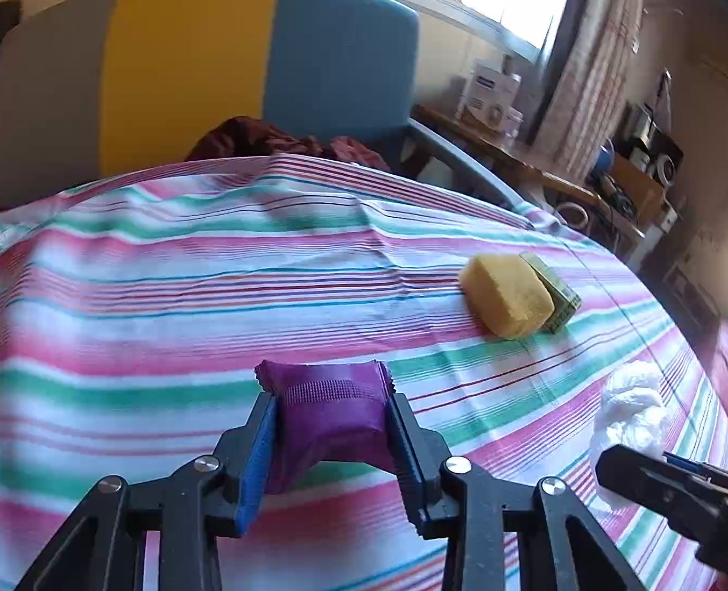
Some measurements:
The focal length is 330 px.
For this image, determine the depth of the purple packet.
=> roughly 4.1 in
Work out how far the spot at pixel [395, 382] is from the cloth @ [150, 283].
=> roughly 6.1 in
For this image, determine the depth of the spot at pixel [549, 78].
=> roughly 40.9 in
